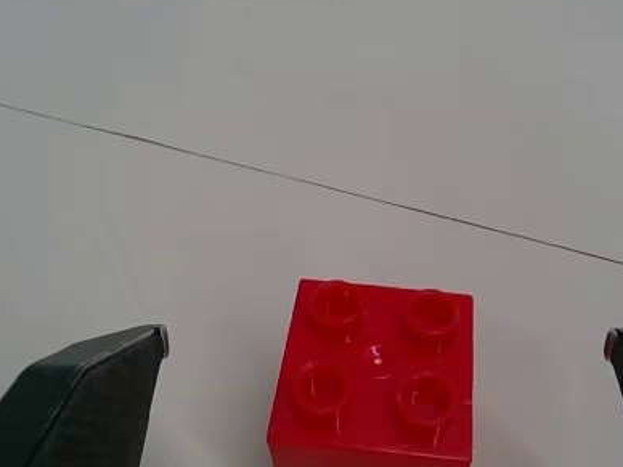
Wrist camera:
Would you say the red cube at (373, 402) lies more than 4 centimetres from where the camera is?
Yes
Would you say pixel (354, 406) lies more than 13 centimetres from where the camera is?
No
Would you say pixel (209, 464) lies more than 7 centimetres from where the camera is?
Yes
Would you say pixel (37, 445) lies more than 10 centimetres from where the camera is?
No
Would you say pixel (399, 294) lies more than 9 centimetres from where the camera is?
Yes
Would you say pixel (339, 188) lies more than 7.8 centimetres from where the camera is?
Yes
